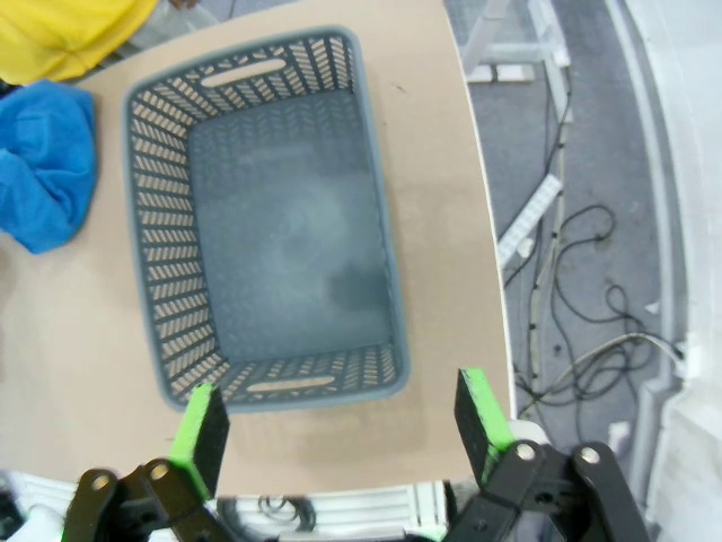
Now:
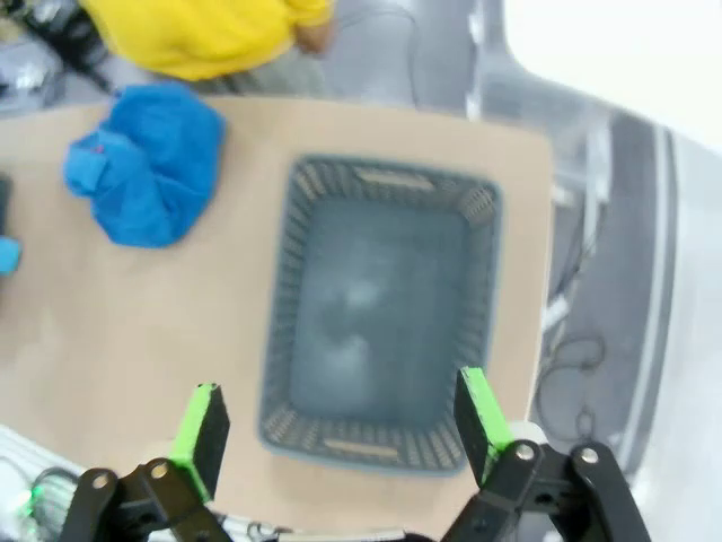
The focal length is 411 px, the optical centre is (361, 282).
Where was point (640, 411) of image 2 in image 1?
[670, 276]
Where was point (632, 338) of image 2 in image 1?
[639, 199]
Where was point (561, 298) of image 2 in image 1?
[550, 175]
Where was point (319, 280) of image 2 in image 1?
[215, 213]
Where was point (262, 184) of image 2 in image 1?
hidden
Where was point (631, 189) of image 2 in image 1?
[591, 46]
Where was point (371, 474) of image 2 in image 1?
[340, 415]
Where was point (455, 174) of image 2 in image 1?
[289, 35]
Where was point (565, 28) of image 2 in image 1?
out of view
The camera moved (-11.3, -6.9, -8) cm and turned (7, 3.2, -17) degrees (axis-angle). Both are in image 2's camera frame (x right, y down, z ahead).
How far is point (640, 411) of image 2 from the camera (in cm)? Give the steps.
Same point in image 1: (670, 276)
Lens distortion: too large to triangulate
Estimated depth ≈ 134.4 cm
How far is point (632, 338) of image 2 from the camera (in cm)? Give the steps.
Same point in image 1: (639, 199)
Lens distortion: too large to triangulate
Estimated depth ≈ 137.1 cm
